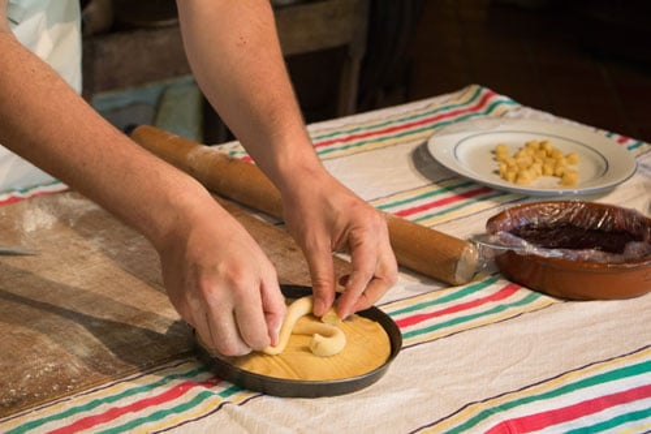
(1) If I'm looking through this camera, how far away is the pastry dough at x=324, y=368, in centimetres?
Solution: I'd estimate 155.5 centimetres.
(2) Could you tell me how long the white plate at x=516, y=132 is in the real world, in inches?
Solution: It's 10.5 inches long.
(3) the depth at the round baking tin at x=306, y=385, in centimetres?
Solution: That's 152.2 centimetres.
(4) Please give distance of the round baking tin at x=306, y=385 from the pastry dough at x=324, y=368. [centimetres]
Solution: Close to 3.9 centimetres.
